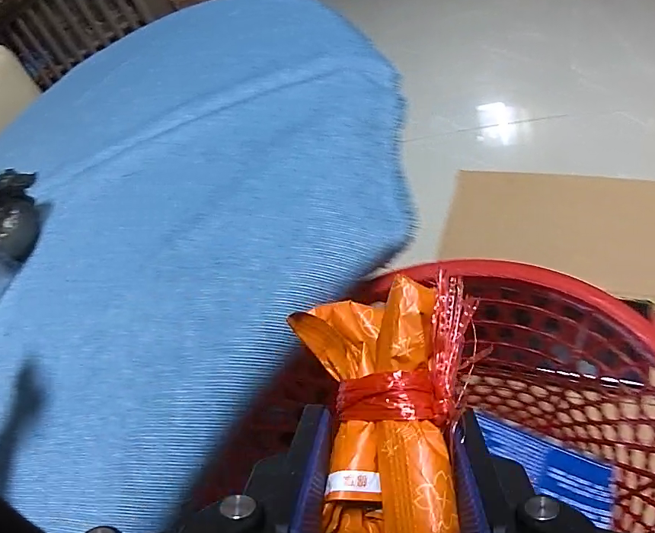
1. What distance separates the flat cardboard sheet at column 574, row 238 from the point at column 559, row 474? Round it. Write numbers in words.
Twenty-one centimetres
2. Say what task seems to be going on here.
The gripper seems to be moving a tied orange package into or out of a red basket.
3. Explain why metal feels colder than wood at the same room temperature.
Metal conducts heat away from your skin faster than wood does, so it feels colder.
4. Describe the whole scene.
A black gripper holds a crinkled orange package bound with shiny red string above a red plastic basket that has a blue printed item inside. To the left is a surface covered in ribbed blue fabric with a dark object at its edge. Behind the basket, a piece of brown cardboard lies on a glossy pale tiled floor.
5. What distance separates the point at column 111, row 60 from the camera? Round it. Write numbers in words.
Fifty-nine centimetres
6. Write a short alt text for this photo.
A gripper holds an orange plastic package tied with red string over a red mesh basket, next to a blue cloth-covered surface.
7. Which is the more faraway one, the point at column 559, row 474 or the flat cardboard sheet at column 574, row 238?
The flat cardboard sheet
